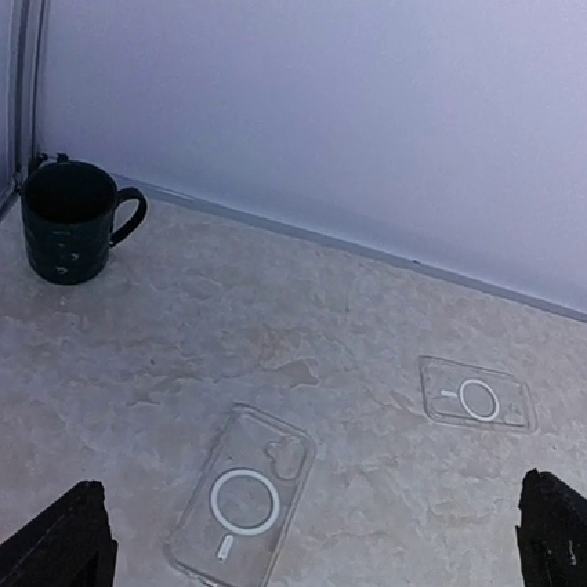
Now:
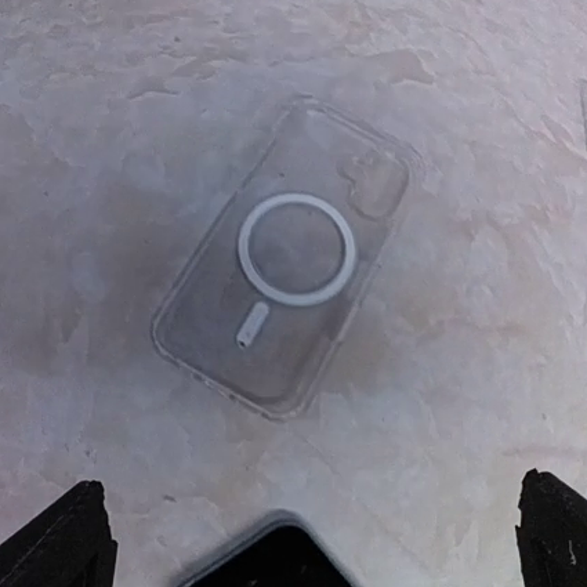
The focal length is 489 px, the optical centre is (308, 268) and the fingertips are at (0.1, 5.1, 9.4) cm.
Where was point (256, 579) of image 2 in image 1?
out of view
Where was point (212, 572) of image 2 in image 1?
out of view
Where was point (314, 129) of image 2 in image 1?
[247, 426]
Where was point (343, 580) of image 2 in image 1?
out of view
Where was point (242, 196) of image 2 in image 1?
[209, 472]
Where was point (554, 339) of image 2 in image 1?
[408, 535]
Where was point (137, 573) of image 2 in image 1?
out of view
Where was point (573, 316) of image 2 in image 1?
[420, 520]
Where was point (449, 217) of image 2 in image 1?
[333, 473]
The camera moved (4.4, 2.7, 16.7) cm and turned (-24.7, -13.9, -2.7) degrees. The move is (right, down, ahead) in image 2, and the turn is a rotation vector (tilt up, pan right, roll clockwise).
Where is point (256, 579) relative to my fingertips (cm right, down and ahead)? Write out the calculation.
In image 1: out of view, so can't triangulate
Depth ≈ 17.3 cm
Right of the camera ≈ -2.1 cm
Down from the camera ≈ 12.8 cm
From the fingertips = (right, down, depth) - fingertips = (-2.1, 12.8, 17.3) - (0.1, 5.1, 9.4) = (-2.2, 7.7, 7.9) cm
Would the fingertips close on that exact spot? no
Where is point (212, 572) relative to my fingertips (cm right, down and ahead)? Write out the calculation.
In image 1: out of view, so can't triangulate
Depth ≈ 17.1 cm
Right of the camera ≈ -3.9 cm
Down from the camera ≈ 12.4 cm
From the fingertips = (right, down, depth) - fingertips = (-3.9, 12.4, 17.1) - (0.1, 5.1, 9.4) = (-4.0, 7.3, 7.7) cm
Would the fingertips close on that exact spot? no
